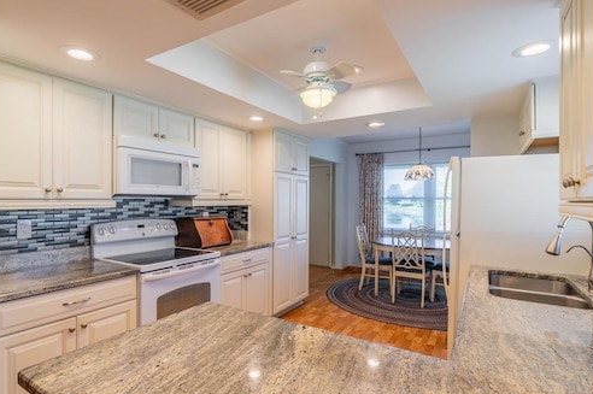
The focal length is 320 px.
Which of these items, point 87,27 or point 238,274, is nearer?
point 87,27

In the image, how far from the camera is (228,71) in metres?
2.47

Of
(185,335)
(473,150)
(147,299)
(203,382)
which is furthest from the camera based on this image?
(473,150)

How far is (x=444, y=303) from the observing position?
4250mm

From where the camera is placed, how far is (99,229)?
234 centimetres

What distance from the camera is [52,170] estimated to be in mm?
1931

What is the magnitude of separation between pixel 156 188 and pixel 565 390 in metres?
2.46

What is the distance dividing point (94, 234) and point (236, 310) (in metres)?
1.60

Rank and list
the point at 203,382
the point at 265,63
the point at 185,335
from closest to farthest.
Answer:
the point at 203,382 < the point at 185,335 < the point at 265,63

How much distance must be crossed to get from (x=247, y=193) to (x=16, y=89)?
2.17 metres

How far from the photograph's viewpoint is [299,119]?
3383 mm

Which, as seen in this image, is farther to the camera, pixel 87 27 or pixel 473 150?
pixel 473 150

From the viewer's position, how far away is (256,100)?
108 inches

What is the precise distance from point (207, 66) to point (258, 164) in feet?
4.76

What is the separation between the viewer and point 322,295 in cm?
448

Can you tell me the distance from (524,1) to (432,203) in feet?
15.2

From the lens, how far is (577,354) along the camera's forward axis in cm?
105

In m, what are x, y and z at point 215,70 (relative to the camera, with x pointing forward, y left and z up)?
(2.35, 0.60, 0.92)

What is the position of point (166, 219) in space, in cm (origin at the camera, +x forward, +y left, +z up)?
(294, 121, -21)

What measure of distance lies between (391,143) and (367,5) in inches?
167

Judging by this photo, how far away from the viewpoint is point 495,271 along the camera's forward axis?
221 cm

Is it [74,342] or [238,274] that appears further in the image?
[238,274]

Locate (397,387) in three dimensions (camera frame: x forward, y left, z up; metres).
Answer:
(0.80, -0.24, -0.46)
